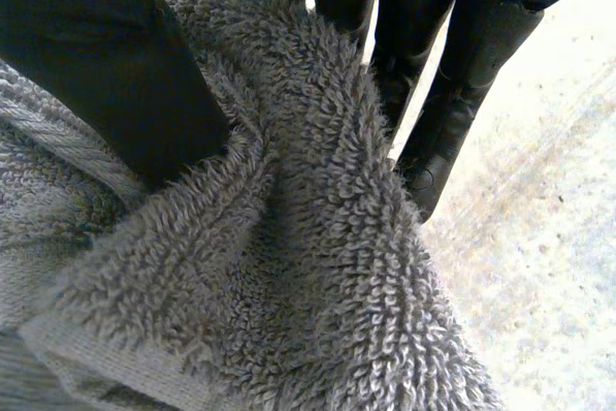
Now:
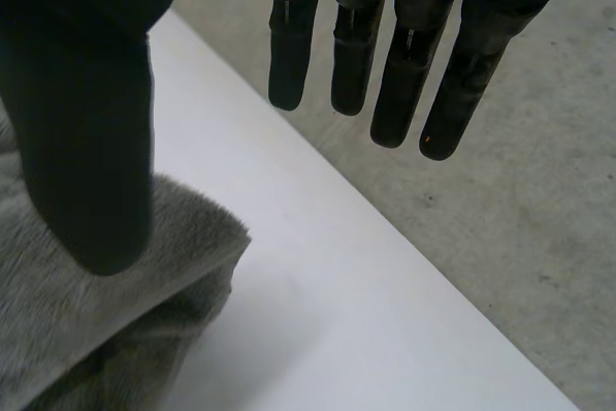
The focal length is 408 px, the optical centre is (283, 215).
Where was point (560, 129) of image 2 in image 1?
[599, 372]
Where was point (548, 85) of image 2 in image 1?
[580, 325]
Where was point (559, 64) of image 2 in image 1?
[589, 307]
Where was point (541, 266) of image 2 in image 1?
out of view
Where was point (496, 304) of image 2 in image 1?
out of view
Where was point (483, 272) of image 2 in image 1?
out of view
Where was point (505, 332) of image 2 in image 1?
out of view
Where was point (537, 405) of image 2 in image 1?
out of view
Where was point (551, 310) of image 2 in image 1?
out of view
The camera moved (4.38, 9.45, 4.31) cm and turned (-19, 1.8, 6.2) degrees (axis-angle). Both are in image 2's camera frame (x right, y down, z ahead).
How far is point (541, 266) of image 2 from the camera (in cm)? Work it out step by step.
Same point in image 1: out of view, so can't triangulate
Depth by eye ≈ 60.3 cm
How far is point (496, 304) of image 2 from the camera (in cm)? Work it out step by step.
Same point in image 1: out of view, so can't triangulate
Depth by eye ≈ 64.5 cm
